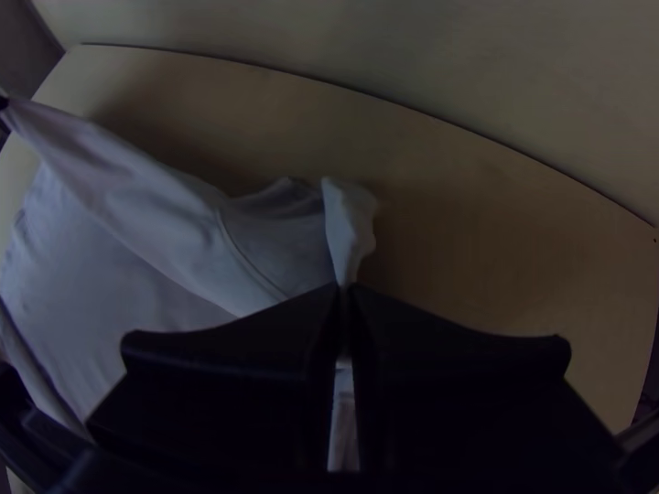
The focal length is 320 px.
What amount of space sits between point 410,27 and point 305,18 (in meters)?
0.119

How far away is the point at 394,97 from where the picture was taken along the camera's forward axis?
341 mm

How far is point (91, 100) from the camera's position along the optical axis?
36.0 cm

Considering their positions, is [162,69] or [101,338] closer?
[101,338]

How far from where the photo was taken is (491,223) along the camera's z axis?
28.4 cm

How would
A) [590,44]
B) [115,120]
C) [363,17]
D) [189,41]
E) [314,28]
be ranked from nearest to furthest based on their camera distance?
[590,44] < [363,17] < [314,28] < [115,120] < [189,41]

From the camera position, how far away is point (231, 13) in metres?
0.300

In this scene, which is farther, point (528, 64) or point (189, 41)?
point (189, 41)

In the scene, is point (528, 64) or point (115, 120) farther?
point (115, 120)

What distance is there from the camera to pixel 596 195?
0.925 ft

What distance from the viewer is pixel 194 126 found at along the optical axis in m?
0.329

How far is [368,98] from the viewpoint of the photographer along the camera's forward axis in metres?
0.326

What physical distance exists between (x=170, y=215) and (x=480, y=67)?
311 millimetres

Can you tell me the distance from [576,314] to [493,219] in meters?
0.145

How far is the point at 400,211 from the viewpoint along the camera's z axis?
0.958 ft

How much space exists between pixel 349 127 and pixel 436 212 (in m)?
0.128

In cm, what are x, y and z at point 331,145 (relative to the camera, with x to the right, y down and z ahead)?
(0.2, -10.4, 31.3)

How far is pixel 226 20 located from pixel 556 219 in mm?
471

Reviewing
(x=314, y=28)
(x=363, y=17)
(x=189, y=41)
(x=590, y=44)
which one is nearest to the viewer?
(x=590, y=44)

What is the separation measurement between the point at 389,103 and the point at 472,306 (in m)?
0.234

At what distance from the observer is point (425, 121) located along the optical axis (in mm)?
316

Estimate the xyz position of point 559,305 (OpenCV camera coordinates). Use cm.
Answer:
(23.4, 6.8, 25.8)

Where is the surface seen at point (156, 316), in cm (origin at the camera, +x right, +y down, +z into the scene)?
(-17.0, 7.3, 27.4)
